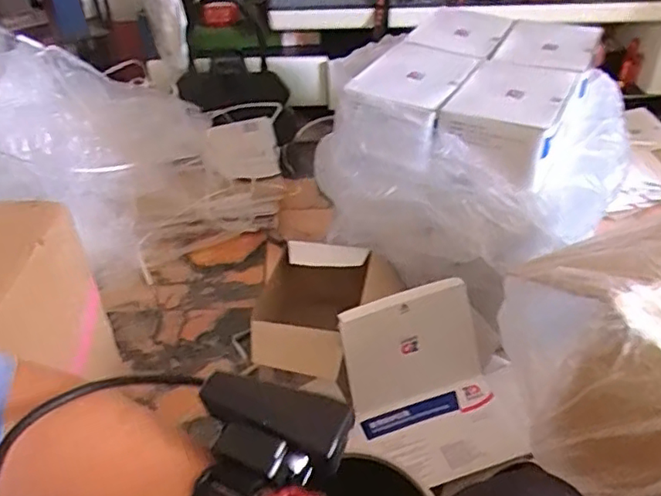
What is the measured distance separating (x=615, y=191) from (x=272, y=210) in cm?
82.1

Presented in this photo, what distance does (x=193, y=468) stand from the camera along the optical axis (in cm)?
25.9

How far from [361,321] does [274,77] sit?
1.060m

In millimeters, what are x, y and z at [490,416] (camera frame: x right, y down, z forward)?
(281, 295, 1035)

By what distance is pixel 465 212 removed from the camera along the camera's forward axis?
106.1cm

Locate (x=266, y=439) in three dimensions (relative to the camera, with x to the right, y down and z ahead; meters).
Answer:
(-0.028, 0.084, 0.259)

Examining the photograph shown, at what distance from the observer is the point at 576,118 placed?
119.9cm

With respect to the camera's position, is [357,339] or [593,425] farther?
[357,339]

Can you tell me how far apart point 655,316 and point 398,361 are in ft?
1.653

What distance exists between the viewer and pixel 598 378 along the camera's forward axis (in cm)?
60.1

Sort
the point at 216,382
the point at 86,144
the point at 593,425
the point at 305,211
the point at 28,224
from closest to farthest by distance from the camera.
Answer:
the point at 216,382 < the point at 593,425 < the point at 28,224 < the point at 86,144 < the point at 305,211

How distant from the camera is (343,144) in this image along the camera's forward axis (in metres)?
1.132

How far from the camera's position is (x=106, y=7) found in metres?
2.080

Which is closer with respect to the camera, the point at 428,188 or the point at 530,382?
the point at 530,382

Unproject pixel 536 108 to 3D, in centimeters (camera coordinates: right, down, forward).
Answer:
(35.9, -24.3, 102.9)

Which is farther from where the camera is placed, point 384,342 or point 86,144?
point 86,144

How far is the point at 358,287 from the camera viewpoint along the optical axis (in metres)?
1.169

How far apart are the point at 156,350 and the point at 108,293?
203 mm

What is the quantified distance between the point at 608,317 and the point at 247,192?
3.522 ft

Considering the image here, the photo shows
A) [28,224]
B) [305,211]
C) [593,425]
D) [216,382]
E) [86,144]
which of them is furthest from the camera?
[305,211]

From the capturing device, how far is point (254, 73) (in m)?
1.787

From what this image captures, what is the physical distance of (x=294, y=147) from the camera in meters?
1.861

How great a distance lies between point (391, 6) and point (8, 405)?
1.749 meters
